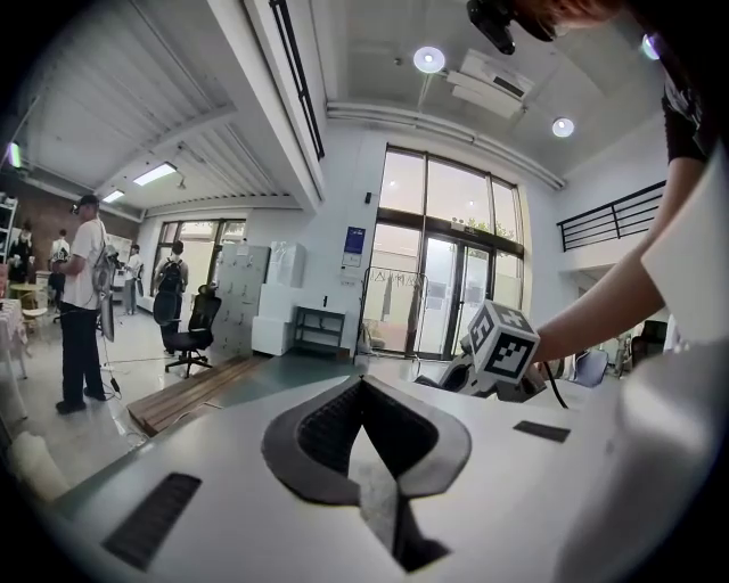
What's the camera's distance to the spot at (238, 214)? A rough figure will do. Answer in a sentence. The camera sees the spot at (238, 214) at a depth of 273 cm.
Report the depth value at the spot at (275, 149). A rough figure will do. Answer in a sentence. The spot at (275, 149) lies at roughly 129 cm from the camera.
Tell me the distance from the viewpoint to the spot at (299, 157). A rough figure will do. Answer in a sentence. The spot at (299, 157) has a depth from the camera of 161 cm.
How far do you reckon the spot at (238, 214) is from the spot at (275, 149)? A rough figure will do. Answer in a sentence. Between the spot at (238, 214) and the spot at (275, 149), the distance is 207 cm.
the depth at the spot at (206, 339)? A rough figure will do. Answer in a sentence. In this image, the depth of the spot at (206, 339) is roughly 166 cm.
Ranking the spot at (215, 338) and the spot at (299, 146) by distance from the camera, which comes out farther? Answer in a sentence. Depth comparison of the spot at (215, 338) and the spot at (299, 146): the farther is the spot at (215, 338).
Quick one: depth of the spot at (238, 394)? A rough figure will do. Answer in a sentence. The spot at (238, 394) lies at roughly 119 cm from the camera.
